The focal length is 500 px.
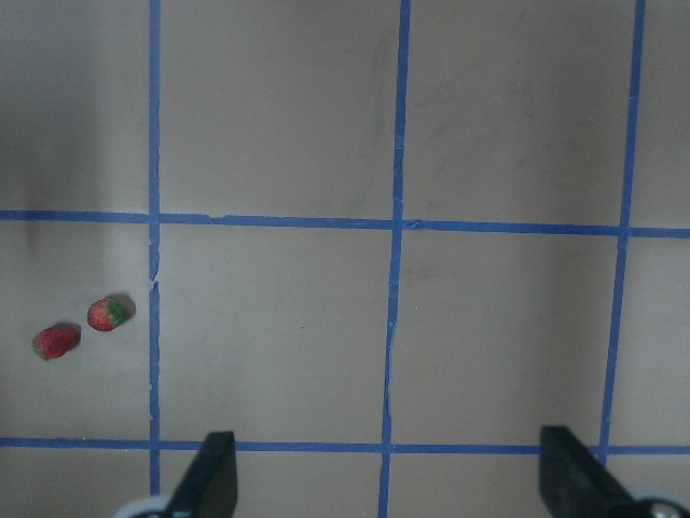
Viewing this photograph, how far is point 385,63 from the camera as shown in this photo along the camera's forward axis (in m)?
0.491

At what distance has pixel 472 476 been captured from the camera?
544 millimetres

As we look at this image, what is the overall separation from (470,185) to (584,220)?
126 mm

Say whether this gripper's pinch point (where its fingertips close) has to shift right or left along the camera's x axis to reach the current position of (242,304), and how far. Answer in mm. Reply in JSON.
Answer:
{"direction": "left", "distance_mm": 119}

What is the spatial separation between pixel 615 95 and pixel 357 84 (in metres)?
0.260

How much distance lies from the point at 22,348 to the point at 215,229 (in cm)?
23.3

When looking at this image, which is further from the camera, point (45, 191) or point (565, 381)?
point (565, 381)

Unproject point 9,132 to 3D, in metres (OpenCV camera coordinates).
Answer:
(-0.328, -0.125, 0.483)

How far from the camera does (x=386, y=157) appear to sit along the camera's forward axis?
0.501 meters

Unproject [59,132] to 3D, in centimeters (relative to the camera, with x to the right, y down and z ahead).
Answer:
(-27.9, -12.5, 48.5)

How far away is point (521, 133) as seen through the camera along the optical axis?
19.82 inches

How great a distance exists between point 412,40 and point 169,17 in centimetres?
23.5

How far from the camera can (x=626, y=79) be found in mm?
501

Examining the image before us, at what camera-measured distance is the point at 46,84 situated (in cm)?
48.0

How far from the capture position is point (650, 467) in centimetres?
55.1

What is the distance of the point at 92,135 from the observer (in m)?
0.487

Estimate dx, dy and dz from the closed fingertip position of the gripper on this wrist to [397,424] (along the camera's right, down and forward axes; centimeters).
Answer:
(4.2, 11.7, 37.3)

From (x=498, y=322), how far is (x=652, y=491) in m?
0.267

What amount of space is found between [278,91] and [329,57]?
0.194ft

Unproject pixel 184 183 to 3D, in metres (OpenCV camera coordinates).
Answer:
(-0.160, -0.076, 0.496)

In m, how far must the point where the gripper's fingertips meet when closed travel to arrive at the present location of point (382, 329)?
0.362

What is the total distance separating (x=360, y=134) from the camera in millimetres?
497

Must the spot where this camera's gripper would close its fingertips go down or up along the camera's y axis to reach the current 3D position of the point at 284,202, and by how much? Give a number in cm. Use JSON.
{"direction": "up", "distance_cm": 11.7}
